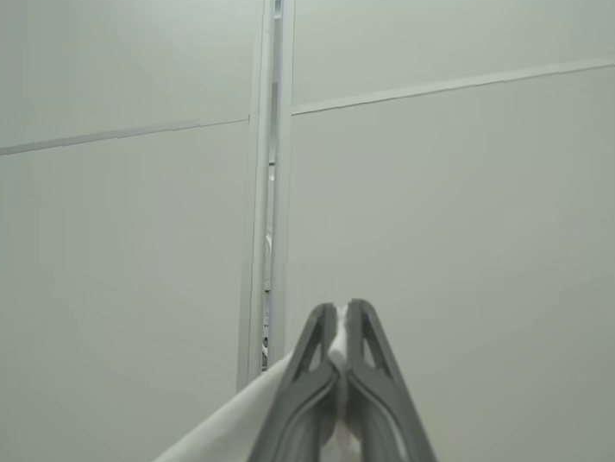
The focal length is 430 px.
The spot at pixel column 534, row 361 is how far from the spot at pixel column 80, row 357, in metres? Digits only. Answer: 0.741
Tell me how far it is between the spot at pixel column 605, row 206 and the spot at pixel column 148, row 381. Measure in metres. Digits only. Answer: 0.758
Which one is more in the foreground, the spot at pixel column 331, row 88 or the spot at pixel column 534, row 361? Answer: spot at pixel column 534, row 361
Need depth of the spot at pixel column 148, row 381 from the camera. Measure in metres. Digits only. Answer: 0.705
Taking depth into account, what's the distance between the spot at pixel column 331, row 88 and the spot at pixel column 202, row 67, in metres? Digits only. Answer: 0.232
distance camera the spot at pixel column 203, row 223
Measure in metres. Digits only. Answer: 0.766
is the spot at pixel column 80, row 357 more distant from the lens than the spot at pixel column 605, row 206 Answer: Yes
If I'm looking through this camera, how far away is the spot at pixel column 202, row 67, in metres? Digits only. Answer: 0.766
